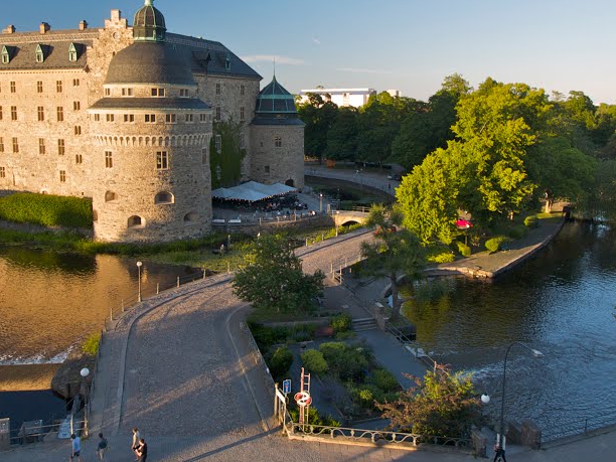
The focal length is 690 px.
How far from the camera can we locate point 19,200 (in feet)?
176

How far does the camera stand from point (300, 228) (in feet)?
176

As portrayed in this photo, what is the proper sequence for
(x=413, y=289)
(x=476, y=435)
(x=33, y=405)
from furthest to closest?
(x=413, y=289) → (x=33, y=405) → (x=476, y=435)

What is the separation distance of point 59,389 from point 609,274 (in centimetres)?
3480

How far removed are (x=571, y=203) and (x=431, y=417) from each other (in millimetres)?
48128

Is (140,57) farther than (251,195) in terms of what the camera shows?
No

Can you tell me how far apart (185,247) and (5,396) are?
21.8m

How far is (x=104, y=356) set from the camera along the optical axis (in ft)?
90.0

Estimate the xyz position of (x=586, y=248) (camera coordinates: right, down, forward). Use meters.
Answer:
(21.53, 1.32, 52.54)

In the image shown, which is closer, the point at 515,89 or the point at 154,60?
the point at 154,60

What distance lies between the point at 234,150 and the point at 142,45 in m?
16.2

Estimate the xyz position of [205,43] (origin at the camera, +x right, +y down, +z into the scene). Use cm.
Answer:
(-912, -1678, 6213)

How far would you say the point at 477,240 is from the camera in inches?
1975

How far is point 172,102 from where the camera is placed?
154 ft

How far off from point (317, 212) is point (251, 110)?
15.6 metres

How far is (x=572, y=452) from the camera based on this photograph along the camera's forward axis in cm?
2081

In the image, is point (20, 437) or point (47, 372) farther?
point (47, 372)

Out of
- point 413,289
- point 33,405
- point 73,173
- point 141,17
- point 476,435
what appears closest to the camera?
point 476,435

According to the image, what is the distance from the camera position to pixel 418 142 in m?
70.3

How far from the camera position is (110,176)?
47.8 m

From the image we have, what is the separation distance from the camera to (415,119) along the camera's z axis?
73.4 metres

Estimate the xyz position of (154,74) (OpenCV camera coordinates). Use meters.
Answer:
(-10.32, -10.53, 46.94)

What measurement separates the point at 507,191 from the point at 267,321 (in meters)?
23.6
